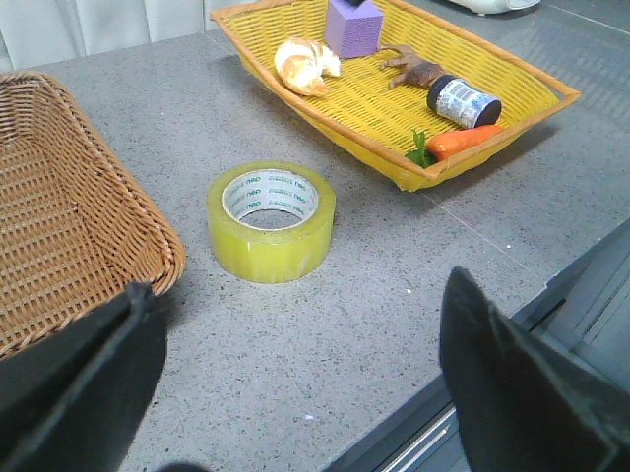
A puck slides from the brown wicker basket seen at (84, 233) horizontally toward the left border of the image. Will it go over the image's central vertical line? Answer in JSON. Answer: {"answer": "no"}
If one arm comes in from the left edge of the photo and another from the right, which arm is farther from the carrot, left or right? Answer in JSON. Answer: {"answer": "left"}
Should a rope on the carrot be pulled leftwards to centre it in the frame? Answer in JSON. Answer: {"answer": "yes"}
